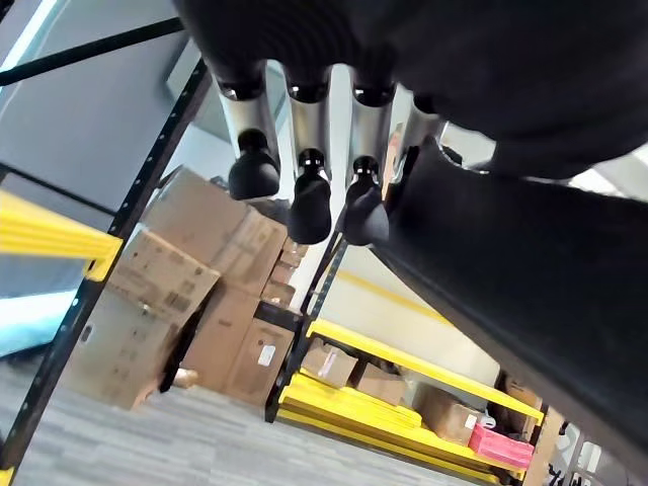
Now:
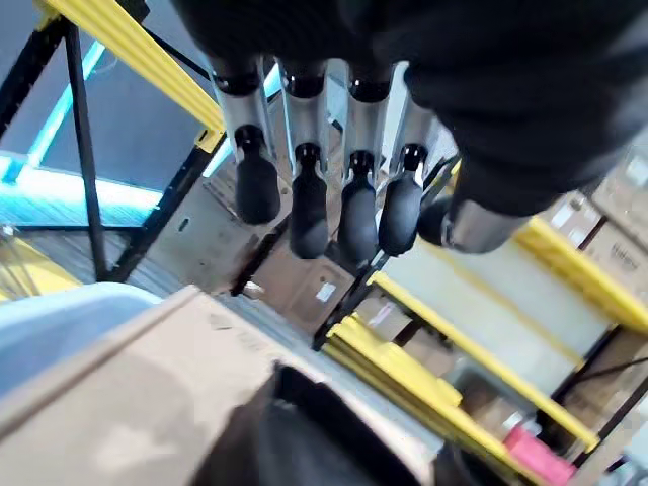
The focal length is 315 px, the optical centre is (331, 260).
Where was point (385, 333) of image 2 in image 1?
[336, 380]
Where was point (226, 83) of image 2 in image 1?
on the gripper
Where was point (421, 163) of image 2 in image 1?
moved
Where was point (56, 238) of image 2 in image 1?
out of view
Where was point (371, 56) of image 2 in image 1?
on the gripper
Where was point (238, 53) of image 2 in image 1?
on the gripper
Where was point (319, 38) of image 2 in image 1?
on the gripper
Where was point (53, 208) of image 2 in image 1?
out of view
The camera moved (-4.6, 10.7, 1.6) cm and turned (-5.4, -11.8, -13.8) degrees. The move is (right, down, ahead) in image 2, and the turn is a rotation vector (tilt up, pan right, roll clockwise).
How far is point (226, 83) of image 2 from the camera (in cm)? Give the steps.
Match in image 1: it moves with the camera, so can't triangulate
Depth ≈ 11.3 cm
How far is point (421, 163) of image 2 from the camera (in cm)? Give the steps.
Match in image 1: it moved, so can't triangulate
Depth ≈ 15.3 cm
